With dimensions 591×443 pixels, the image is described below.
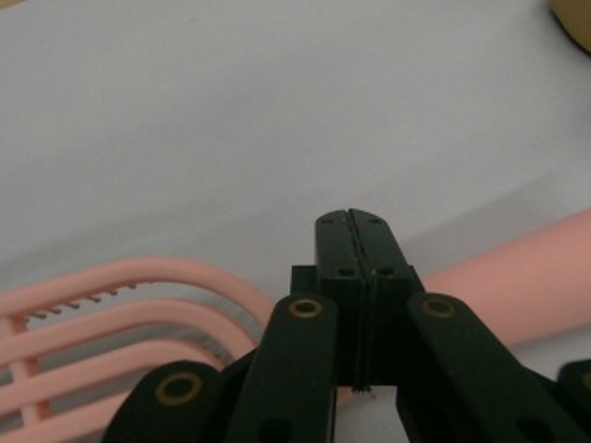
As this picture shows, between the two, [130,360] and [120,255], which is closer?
[130,360]

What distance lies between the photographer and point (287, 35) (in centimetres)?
17.6

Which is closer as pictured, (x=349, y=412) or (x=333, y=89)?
(x=349, y=412)

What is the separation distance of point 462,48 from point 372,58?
0.128ft

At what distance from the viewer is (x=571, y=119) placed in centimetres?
15.1

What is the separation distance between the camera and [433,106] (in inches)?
6.17

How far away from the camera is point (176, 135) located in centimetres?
15.7

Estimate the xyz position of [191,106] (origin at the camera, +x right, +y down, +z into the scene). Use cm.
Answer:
(-4.2, -4.7, 16.3)

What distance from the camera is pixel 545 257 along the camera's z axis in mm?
113

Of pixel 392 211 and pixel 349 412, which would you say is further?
pixel 392 211

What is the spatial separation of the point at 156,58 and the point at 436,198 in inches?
5.17

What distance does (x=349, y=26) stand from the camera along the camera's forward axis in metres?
0.176

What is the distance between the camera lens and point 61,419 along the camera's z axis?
4.09 inches

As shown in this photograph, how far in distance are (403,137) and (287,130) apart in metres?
0.045

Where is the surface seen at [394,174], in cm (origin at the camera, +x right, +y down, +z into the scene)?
(3.6, -1.7, 14.5)

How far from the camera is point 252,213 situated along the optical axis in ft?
0.467

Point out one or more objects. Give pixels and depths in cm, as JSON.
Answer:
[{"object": "tubular handle", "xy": [580, 268], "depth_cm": 10.9}]

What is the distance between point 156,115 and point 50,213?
0.176ft
